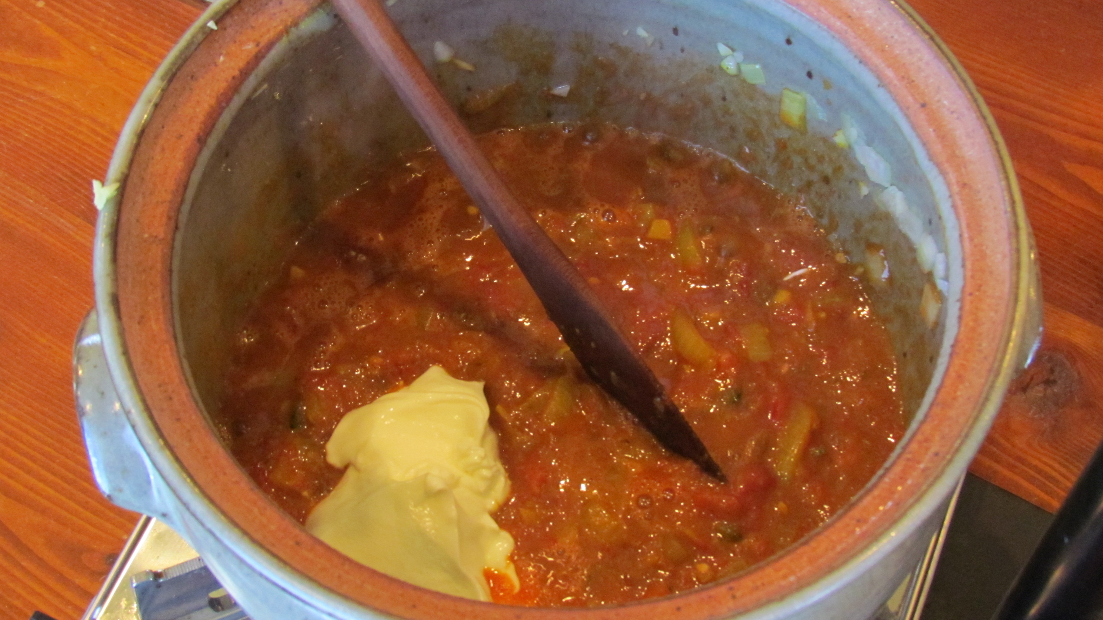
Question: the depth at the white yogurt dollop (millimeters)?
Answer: 427

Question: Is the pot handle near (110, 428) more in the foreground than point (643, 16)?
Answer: Yes.

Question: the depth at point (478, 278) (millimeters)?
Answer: 505

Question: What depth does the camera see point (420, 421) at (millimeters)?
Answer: 449

